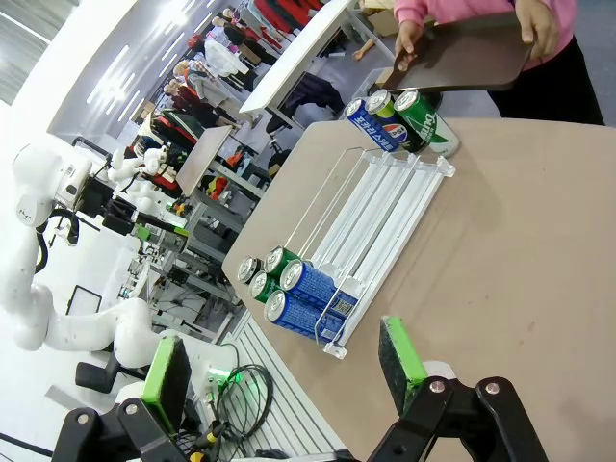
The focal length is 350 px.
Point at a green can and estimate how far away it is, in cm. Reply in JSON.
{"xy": [264, 286], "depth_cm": 58.2}
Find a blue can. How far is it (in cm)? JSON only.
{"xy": [356, 113], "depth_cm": 66.6}
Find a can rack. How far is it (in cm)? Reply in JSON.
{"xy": [358, 250], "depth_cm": 65.3}
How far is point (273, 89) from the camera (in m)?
1.998
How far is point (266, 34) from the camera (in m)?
4.326
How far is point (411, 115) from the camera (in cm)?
54.0
